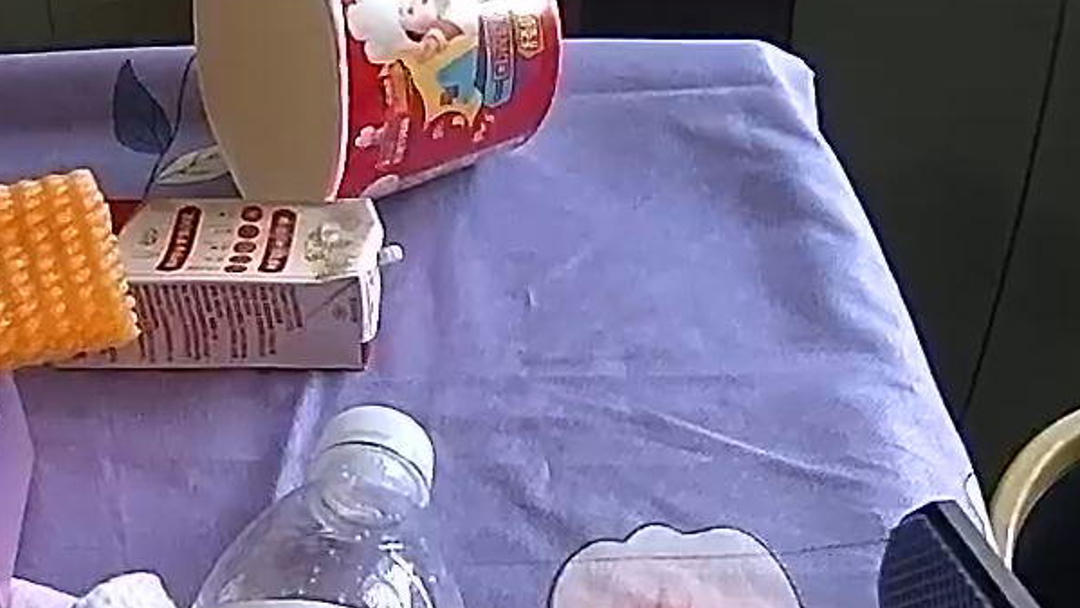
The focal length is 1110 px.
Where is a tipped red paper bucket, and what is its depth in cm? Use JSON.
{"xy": [388, 40], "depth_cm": 31.9}
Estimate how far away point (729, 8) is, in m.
1.366
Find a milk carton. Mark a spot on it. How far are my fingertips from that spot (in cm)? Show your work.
Where the fingertips would meet: at (419, 525), depth ≈ 12.9 cm
Milk carton: at (253, 284), depth ≈ 31.6 cm
Ahead = object depth - fingertip depth = 31.6 - 12.9 = 18.7 cm
Right of the fingertips ≈ -4.6 cm
Down from the fingertips ≈ -1.8 cm
Straight-line distance = √(ahead² + right² + down²) = √(18.7² + (-4.6)² + (-1.8)²) = 19.3 cm
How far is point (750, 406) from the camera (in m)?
0.338
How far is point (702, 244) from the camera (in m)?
0.416
